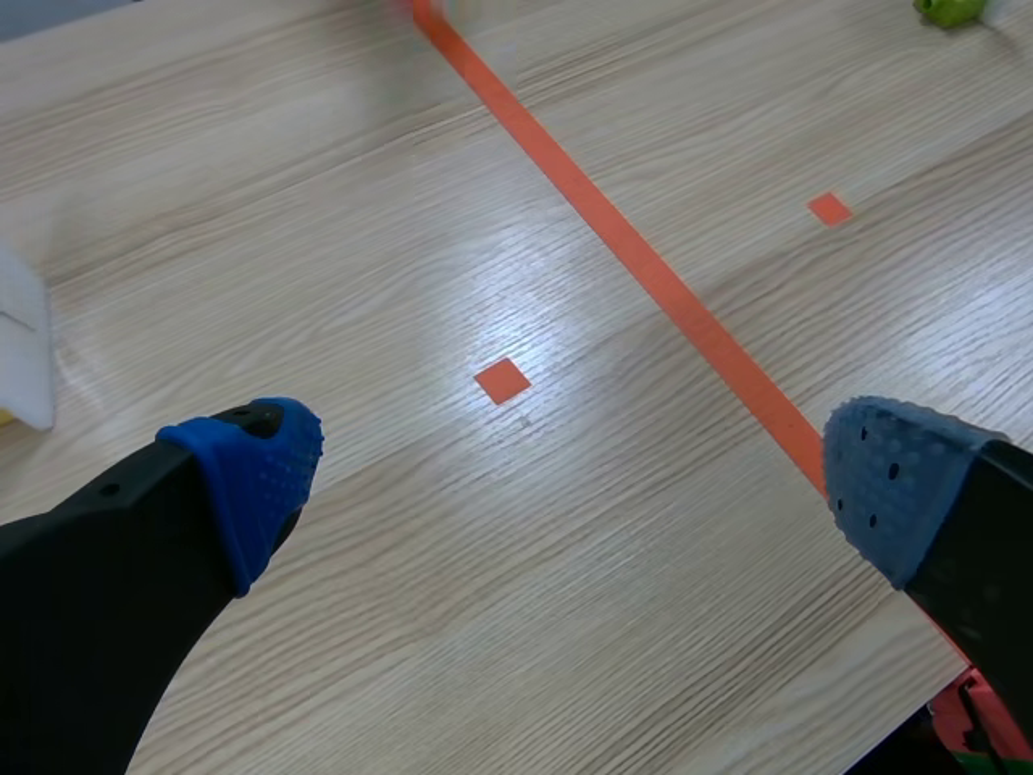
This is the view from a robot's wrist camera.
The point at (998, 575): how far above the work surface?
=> Its height is 18.8cm.
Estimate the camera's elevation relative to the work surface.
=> The camera is at 27.0cm.
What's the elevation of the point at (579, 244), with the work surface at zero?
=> It's 0.0cm up.
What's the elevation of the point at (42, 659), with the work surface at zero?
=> It's 20.1cm up.
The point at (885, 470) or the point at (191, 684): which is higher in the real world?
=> The point at (885, 470) is higher.
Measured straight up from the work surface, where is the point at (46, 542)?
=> It's 20.7cm up.
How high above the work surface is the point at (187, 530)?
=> Its height is 18.8cm.
